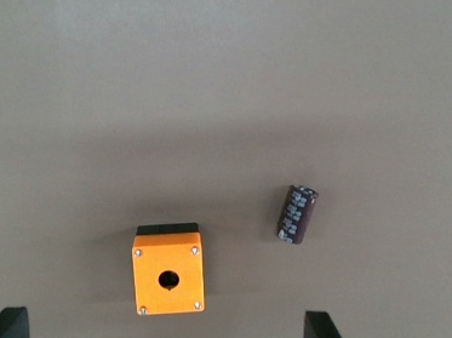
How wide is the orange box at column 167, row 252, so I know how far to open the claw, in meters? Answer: 0.071 meters
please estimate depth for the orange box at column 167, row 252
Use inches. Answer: 19.1 inches
